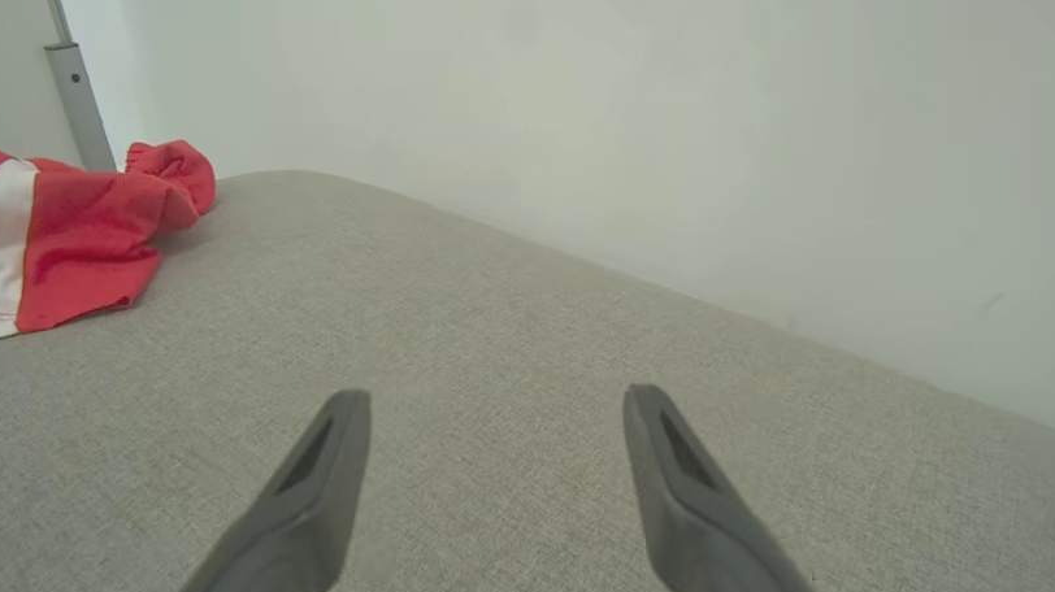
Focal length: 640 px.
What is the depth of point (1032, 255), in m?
0.411
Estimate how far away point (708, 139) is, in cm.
50.3
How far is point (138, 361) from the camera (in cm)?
30.9
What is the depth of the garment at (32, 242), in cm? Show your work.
True size ≈ 9.6 cm
Endpoints: (23, 159), (42, 328)
Size in the image = √((42 - 23)² + (328 - 159)²) = 170 px
Depth = focal length × true size / size in the image = 640 × 9.6 / 170 = 36.1 cm
